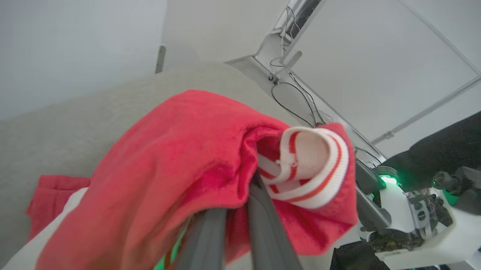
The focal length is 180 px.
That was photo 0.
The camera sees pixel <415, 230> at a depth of 0.184 m.
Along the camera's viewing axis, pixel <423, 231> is 0.180 m out.
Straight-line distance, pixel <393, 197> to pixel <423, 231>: 0.047 m.
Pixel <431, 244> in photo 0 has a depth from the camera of 0.167 m.
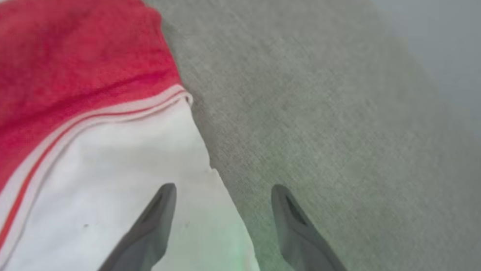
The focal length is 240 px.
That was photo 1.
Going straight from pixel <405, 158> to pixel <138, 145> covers 0.183 m.
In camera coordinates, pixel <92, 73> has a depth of 0.109 m.
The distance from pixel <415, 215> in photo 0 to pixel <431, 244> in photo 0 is 0.035 m.
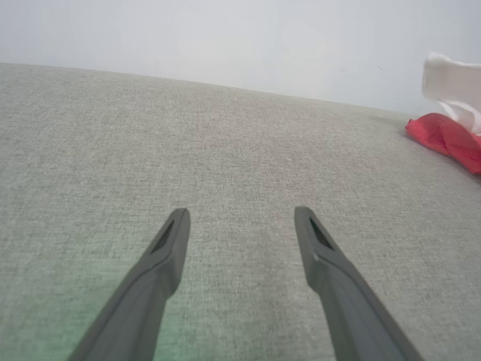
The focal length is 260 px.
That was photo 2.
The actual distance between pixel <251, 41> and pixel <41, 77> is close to 0.284 m.
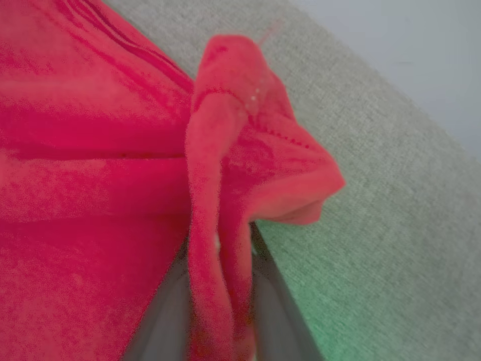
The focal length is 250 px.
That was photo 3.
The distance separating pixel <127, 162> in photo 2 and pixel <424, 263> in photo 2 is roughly 0.188 m.
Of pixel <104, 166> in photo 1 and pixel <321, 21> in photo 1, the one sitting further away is pixel <321, 21> in photo 1.
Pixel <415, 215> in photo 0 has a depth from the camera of 0.197 m.
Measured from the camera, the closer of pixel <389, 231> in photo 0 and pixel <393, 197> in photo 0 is pixel <389, 231> in photo 0.
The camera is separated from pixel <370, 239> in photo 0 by 0.201 m.
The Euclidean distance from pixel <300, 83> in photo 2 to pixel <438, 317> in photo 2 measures 0.411 m.
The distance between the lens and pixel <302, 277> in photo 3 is 0.107 m.
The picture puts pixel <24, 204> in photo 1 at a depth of 0.090 m.
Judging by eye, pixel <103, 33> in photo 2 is 0.368 m from the camera.
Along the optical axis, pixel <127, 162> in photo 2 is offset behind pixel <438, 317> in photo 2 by 0.043 m.
